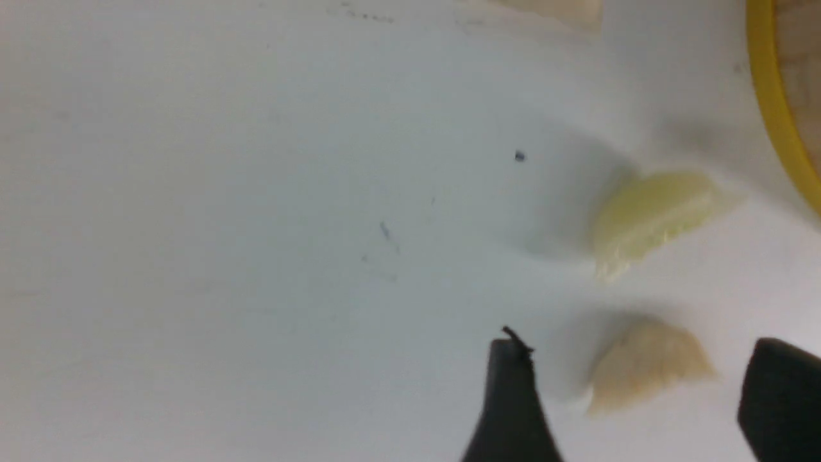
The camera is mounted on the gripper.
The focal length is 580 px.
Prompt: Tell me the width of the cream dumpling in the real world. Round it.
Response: It's about 3 cm across.

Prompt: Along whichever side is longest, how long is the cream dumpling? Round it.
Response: 5 cm.

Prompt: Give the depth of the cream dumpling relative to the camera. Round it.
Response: Roughly 24 cm from the viewpoint.

